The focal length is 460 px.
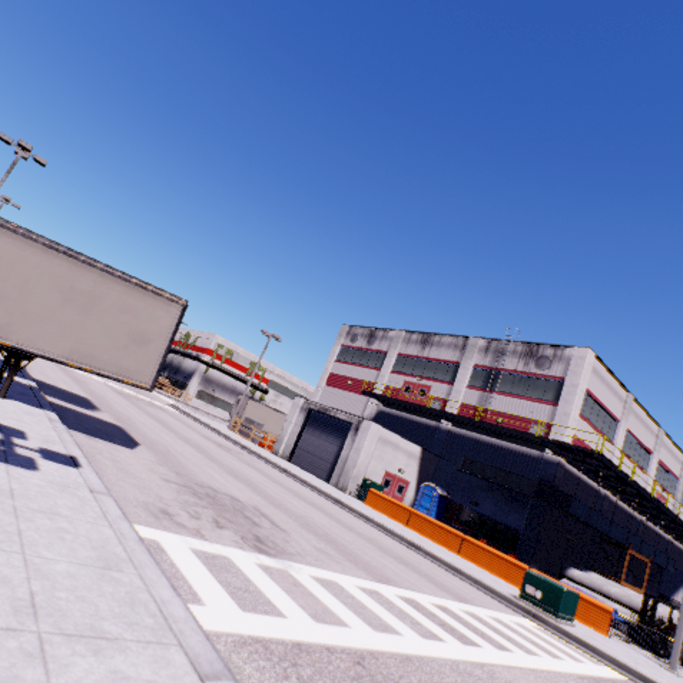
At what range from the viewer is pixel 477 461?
107 feet

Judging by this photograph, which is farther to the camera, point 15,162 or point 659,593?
point 659,593

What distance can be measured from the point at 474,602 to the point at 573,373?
21.4 meters

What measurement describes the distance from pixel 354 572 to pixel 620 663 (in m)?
9.32

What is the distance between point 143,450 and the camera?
14.2m

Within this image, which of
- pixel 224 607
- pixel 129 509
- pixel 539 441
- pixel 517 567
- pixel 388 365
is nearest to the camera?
pixel 224 607

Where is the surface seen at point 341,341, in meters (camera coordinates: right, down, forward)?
(-0.19, -0.07, 49.75)

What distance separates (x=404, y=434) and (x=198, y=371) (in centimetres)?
3905

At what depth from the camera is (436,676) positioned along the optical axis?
24.0 feet

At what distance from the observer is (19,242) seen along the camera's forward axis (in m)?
10.3

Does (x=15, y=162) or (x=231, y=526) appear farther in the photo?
(x=15, y=162)

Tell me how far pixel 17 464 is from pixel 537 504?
1182 inches

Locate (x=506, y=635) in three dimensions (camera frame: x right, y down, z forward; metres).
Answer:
(4.05, 7.32, 12.44)

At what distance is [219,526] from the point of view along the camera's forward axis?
9.74m

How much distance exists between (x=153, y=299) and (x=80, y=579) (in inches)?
370

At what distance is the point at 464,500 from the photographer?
3354 cm

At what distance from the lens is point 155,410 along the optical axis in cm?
3063

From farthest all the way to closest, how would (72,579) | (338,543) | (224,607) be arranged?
(338,543)
(224,607)
(72,579)

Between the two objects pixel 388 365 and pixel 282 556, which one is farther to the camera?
pixel 388 365

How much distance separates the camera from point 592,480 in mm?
34024

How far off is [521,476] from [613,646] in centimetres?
1329

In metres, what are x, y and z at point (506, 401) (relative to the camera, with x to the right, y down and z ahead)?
(11.65, 4.23, 34.61)

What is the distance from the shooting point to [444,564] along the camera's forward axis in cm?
1936
